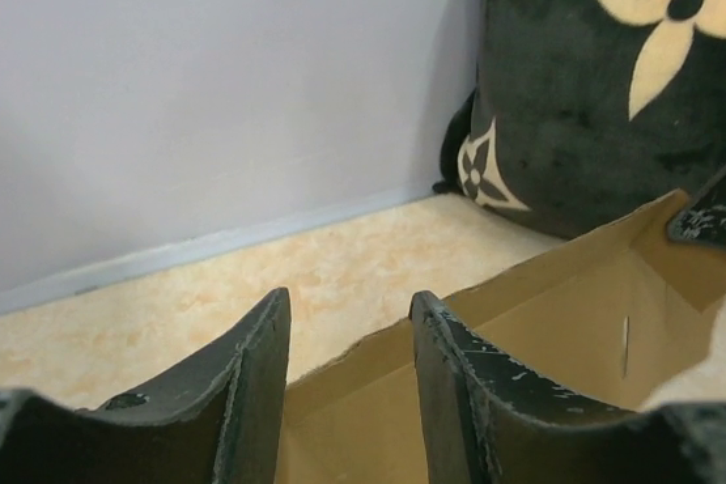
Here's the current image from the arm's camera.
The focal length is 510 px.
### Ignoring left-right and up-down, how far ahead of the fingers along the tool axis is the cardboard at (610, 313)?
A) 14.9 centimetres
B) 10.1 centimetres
B) 10.1 centimetres

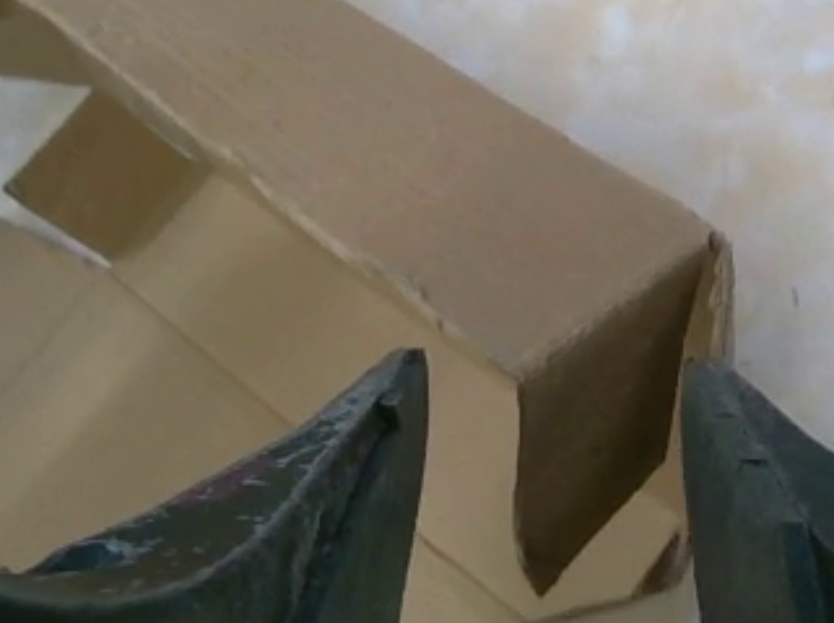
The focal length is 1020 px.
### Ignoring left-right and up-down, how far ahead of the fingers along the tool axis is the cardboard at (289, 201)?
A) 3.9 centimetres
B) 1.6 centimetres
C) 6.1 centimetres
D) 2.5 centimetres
A) 3.9 centimetres

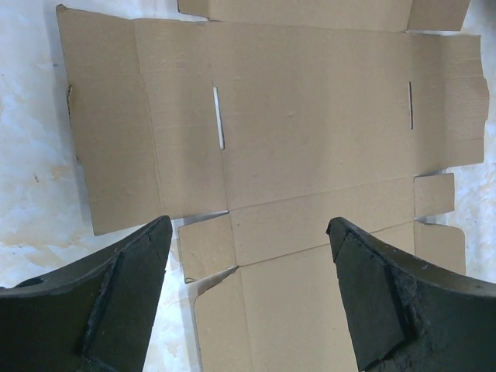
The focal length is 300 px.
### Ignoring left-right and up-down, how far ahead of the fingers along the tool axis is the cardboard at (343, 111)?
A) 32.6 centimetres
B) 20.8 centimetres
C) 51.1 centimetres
B) 20.8 centimetres

